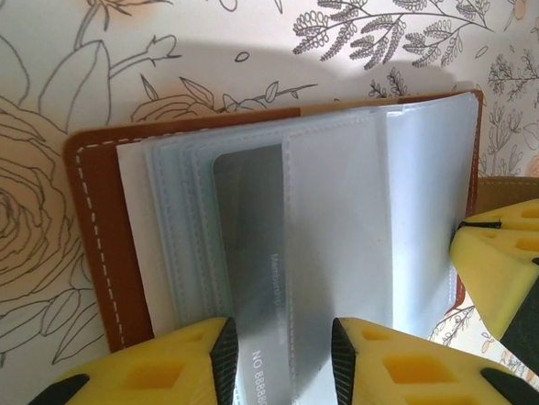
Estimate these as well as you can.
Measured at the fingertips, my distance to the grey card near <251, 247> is 25 mm.
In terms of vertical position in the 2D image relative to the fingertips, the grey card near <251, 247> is further up.
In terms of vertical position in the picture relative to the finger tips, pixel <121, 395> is further down.
